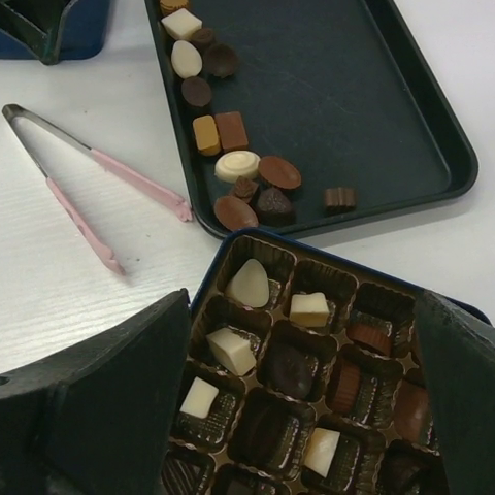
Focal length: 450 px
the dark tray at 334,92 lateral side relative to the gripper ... right
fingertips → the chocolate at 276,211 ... 20.1 centimeters
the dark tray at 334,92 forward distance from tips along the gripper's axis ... 30.1 centimeters
